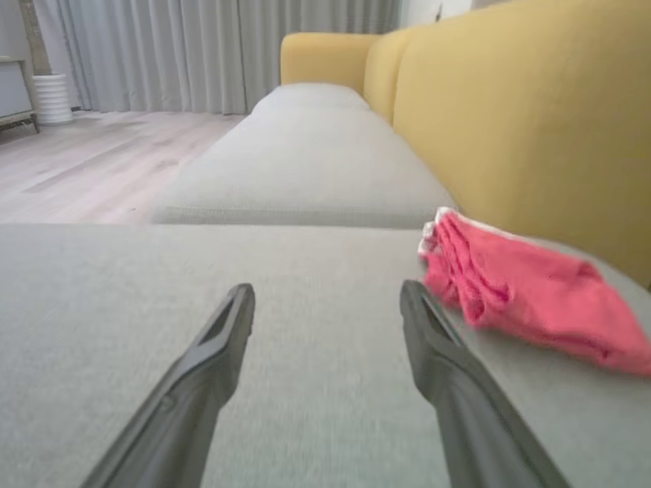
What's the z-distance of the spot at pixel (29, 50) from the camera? The spot at pixel (29, 50) sits about 2.77 metres away.
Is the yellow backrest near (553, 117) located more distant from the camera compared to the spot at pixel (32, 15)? No.
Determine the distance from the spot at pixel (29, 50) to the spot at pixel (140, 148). The distance is about 1.52 metres.
